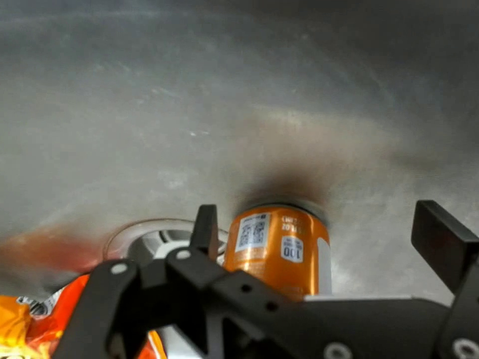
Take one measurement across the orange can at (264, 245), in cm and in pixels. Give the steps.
Real size: about 5.5 cm
Edge pixels: (228, 236), (330, 261)
Size in pixels = sqrt((330 - 228)^2 + (261 - 236)^2) = 105 px
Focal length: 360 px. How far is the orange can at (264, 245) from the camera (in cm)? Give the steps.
Distance from the camera = focal length * real size / size in pixels = 360 * 5.5 / 105 = 18.9 cm
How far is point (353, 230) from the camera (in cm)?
20.5
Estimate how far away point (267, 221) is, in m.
0.185
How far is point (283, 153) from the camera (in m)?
0.172
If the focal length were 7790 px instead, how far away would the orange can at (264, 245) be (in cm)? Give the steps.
Distance from the camera = focal length * real size / size in pixels = 7790 * 5.5 / 105 = 408.0 cm
